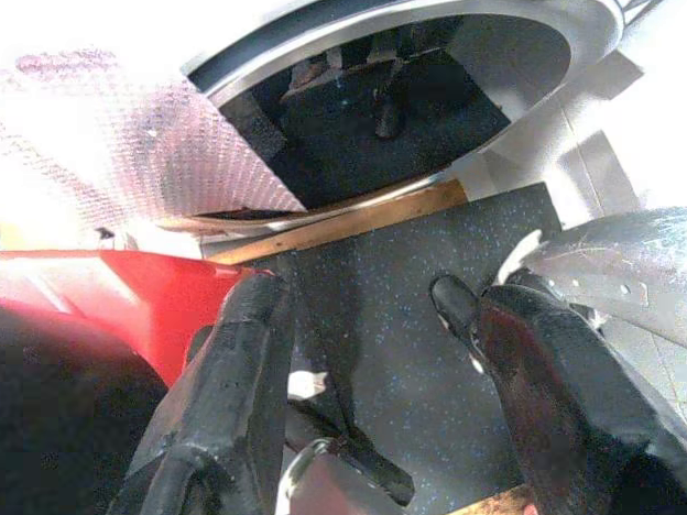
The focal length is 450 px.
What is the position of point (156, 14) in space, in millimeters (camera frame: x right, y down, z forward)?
(-96, -125, 228)

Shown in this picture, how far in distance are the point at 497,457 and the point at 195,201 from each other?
0.621 meters

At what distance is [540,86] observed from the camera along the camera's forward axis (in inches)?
19.19

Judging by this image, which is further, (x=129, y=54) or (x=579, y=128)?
(x=579, y=128)

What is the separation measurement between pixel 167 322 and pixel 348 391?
1.513 feet

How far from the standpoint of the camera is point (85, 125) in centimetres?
27.9

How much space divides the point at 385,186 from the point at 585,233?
41.3cm

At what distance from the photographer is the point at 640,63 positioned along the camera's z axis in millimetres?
477

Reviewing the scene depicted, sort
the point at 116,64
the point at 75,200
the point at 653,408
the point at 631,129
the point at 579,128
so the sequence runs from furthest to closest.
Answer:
the point at 579,128 → the point at 631,129 → the point at 75,200 → the point at 116,64 → the point at 653,408

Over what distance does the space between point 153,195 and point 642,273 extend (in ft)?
1.225

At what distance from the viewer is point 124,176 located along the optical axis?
1.142 ft

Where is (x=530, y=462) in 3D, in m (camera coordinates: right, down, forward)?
(0.034, 0.037, 0.081)

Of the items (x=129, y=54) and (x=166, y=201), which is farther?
(x=166, y=201)

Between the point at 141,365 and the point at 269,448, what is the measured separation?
0.235 meters

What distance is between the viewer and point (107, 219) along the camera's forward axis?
41.4 cm

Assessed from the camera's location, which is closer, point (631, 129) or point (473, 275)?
point (631, 129)

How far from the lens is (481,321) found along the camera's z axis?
10.3 cm

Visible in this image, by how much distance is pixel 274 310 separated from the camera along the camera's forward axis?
80 millimetres

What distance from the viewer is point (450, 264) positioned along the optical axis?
763 mm

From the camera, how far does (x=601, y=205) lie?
664mm

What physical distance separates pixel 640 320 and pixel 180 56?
328 millimetres

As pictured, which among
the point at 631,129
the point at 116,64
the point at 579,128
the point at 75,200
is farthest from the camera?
the point at 579,128

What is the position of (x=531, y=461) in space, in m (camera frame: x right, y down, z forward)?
(0.034, 0.037, 0.080)
